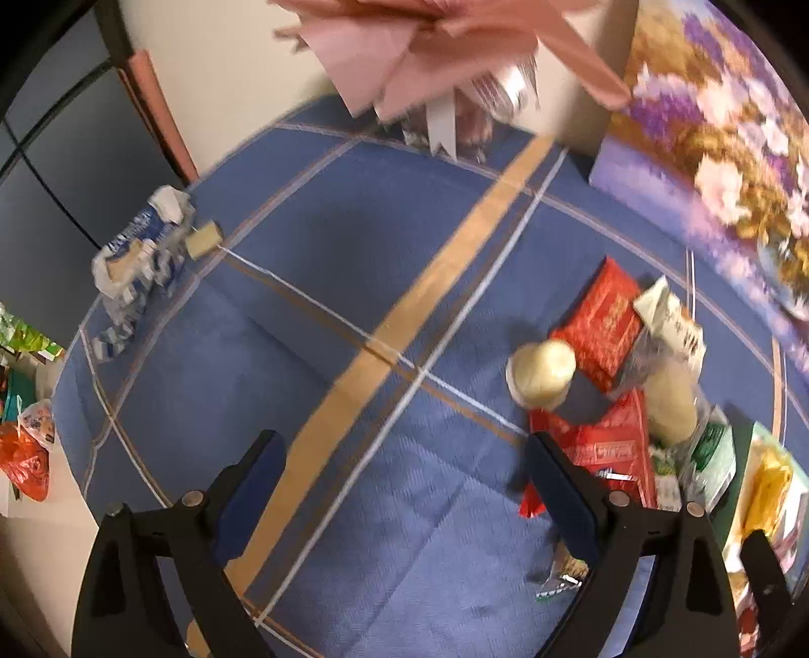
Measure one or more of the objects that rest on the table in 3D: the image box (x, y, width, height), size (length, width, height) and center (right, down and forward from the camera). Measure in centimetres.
- cream colored round candy: [506, 339, 70, 71], [3.6, 3.5, 3.5], [8.4, 2.8, 17.8] cm

